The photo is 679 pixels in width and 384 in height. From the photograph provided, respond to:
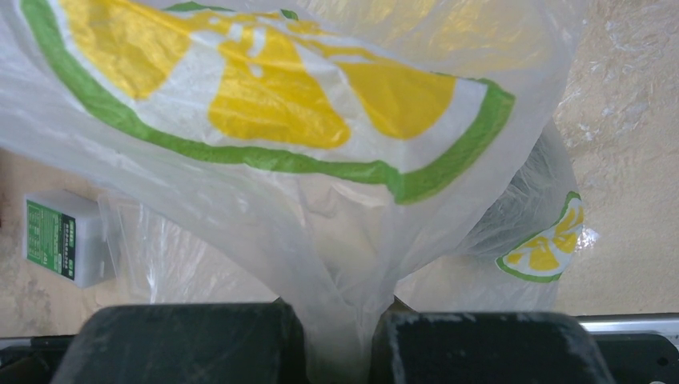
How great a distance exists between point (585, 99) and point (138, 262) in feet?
1.535

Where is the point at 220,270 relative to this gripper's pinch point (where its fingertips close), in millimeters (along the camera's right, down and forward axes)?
(-130, 51, 218)

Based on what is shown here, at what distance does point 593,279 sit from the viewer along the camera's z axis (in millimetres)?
256

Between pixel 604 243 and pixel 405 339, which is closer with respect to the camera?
pixel 405 339

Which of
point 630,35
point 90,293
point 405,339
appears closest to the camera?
point 405,339

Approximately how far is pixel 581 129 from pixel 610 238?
81mm

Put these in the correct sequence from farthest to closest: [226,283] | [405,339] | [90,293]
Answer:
1. [90,293]
2. [226,283]
3. [405,339]

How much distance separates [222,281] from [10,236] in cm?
36.3

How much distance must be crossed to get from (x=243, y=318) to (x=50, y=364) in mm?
632

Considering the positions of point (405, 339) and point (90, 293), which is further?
point (90, 293)

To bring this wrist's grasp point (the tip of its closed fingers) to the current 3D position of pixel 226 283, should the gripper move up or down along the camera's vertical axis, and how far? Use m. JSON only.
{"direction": "down", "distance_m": 0.065}

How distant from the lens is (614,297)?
0.253 metres

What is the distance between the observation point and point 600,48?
233mm

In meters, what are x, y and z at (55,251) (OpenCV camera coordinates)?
(-0.328, 0.062, 0.387)

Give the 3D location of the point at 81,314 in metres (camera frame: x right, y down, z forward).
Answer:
(-0.355, 0.157, 0.460)

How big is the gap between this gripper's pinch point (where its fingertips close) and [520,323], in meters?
0.118

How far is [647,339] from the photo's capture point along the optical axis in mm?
243

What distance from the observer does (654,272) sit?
0.243 meters

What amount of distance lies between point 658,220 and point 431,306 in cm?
17.1

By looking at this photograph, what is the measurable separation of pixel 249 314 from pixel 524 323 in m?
0.026

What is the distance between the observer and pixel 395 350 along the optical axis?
0.032 m

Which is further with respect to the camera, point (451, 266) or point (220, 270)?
point (220, 270)

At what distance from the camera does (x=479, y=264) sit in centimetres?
27.5

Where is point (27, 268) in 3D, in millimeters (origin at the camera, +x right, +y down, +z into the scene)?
(-449, 101, 484)

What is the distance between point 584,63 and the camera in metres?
0.237

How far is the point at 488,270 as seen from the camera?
0.273 meters

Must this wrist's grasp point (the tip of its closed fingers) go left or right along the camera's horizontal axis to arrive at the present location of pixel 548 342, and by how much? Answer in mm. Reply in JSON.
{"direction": "right", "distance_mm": 21}
